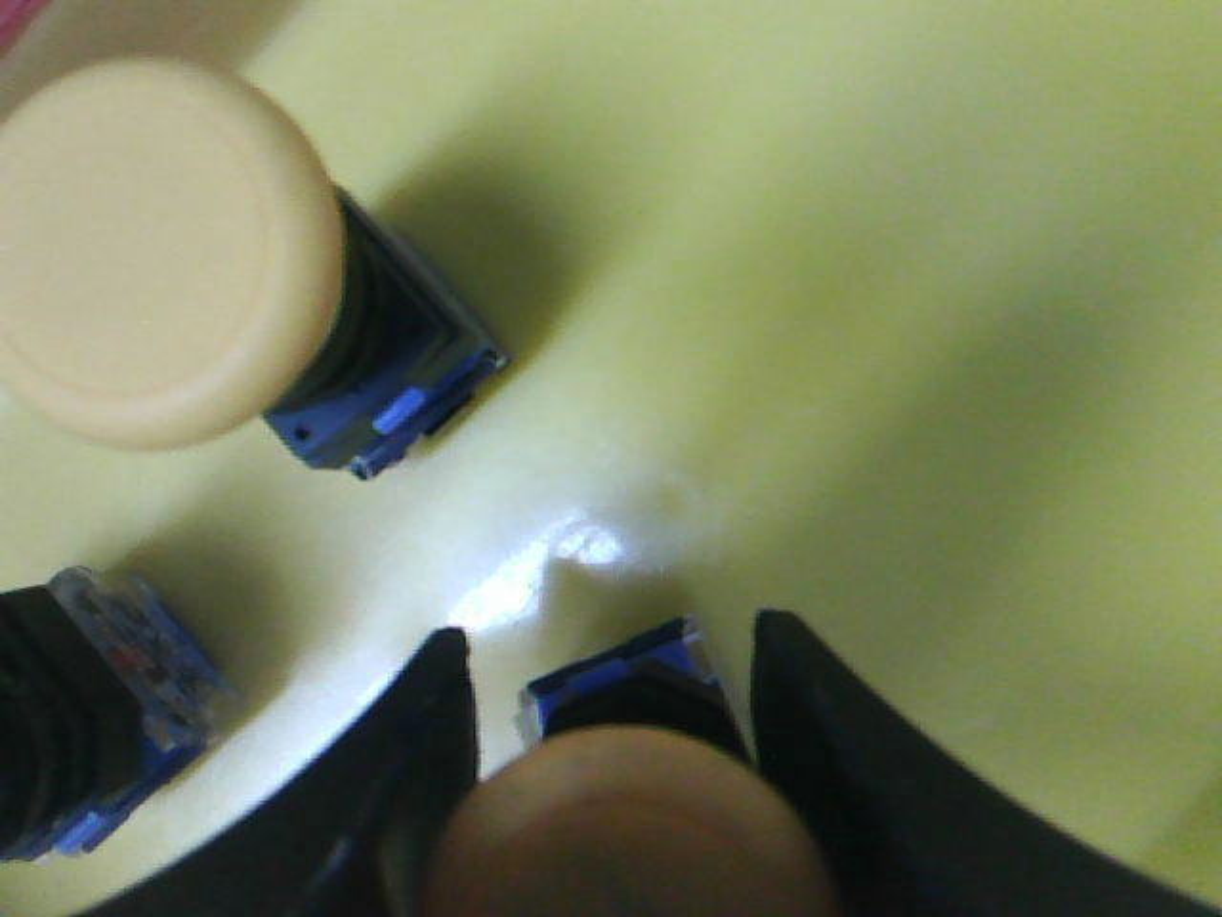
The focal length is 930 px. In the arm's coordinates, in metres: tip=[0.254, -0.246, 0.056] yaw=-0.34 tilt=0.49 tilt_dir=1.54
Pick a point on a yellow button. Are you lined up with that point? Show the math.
Yellow button: pixel (632, 814)
Where the gripper would land: (623, 692)
Offset right in the picture ≈ 0.006 m
Offset up in the picture ≈ -0.004 m
Picture right, in the arm's axes = (cos(yaw), sin(yaw)) = (cos(-0.34), sin(-0.34)) = (0.943, -0.333)
Picture up, in the arm's axes = (-sin(yaw), cos(yaw)) = (0.333, 0.943)
Move = offset right * picture right + offset up * picture up = 0.006 * (0.943, -0.333) + (-0.004) * (0.333, 0.943) = (0.004, -0.006) m
New position = tip + move = (0.254, -0.246) + (0.004, -0.006) = (0.258, -0.252) m
Length of the move = sqrt(0.004^2 + (-0.006)^2) = 0.007 m
Lined up (within 0.02 m)? 0.007 < 0.02, so yes
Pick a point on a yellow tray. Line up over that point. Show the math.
Yellow tray: pixel (862, 325)
Where the gripper would land: (623, 692)
Offset right in the picture ≈ 0.037 m
Offset up in the picture ≈ 0.054 m
Picture right, in the arm's axes = (cos(yaw), sin(yaw)) = (cos(-0.34), sin(-0.34)) = (0.943, -0.333)
Picture up, in the arm's axes = (-sin(yaw), cos(yaw)) = (0.333, 0.943)
Move = offset right * picture right + offset up * picture up = 0.037 * (0.943, -0.333) + 0.054 * (0.333, 0.943) = (0.053, 0.039) m
New position = tip + move = (0.254, -0.246) + (0.053, 0.039) = (0.307, -0.207) m
Length of the move = sqrt(0.053^2 + 0.039^2) = 0.066 m
Lined up already (within 0.02 m)? 0.066 >= 0.02, so no
